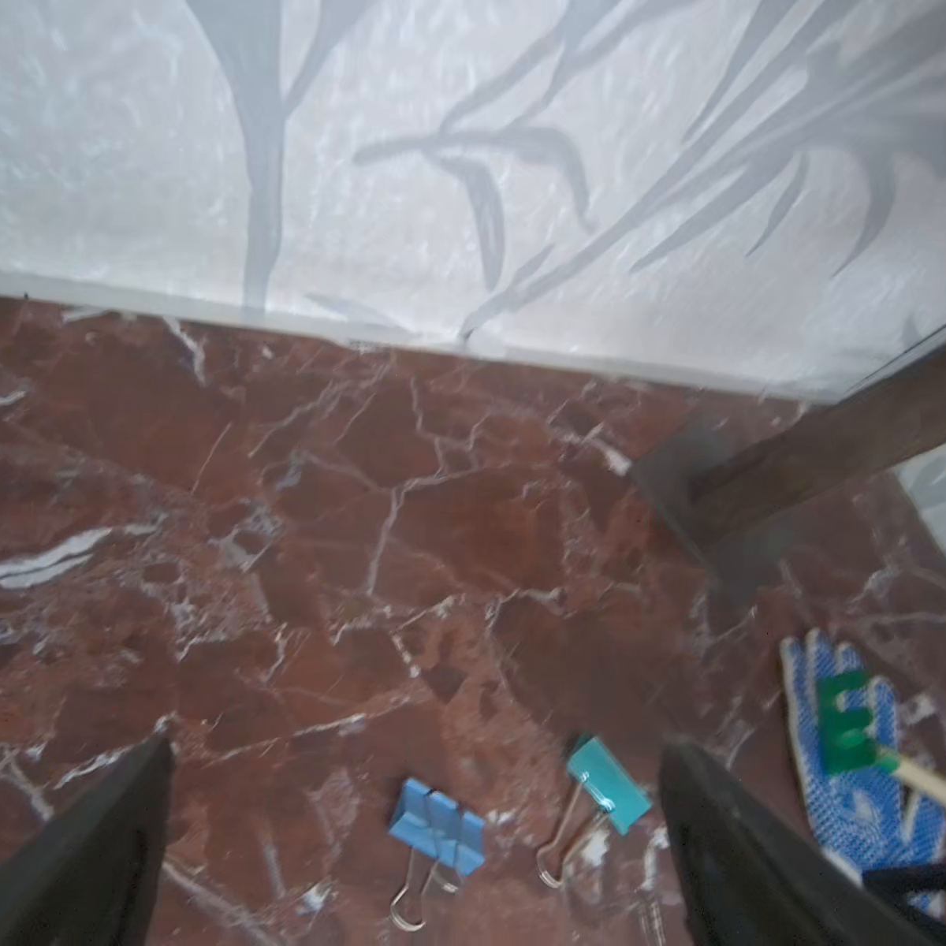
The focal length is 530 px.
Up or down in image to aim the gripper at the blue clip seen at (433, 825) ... down
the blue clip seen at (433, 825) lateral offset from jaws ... 12 mm right
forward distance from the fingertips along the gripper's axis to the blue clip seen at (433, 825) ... 115 mm
